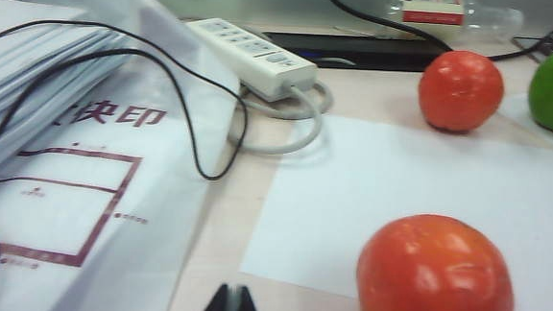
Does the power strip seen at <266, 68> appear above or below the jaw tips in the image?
In the image, the power strip seen at <266, 68> is above the jaw tips.
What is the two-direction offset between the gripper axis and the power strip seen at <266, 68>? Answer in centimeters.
Shift 0.4 centimeters to the left and 8.7 centimeters down.
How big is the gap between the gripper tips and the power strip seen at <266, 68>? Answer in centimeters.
I estimate 34.8 centimeters.
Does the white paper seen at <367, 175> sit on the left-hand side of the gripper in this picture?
No.
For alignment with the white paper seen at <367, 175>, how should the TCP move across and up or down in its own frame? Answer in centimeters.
In the gripper frame, pointing the fingers straight at the white paper seen at <367, 175> calls for a shift of 8.3 centimeters to the right and 13.9 centimeters down.
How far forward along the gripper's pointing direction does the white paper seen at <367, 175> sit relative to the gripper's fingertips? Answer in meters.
0.232 meters more.
